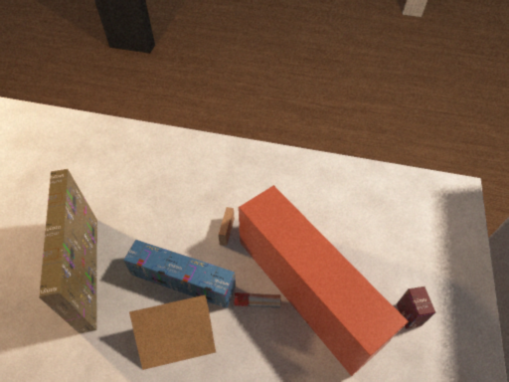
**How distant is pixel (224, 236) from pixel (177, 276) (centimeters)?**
9.6 cm

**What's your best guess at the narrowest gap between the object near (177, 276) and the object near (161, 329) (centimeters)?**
1.2 cm

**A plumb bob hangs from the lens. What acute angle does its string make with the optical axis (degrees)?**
36°

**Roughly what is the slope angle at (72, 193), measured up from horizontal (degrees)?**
90°

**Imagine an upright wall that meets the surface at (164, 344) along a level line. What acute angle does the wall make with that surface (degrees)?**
43°

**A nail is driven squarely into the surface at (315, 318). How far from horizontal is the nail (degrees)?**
0°

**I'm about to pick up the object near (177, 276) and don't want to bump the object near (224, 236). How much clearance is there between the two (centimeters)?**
5.5 cm

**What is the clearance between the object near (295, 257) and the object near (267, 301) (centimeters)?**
0.6 cm

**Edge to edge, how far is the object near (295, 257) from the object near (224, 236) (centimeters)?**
1.9 cm

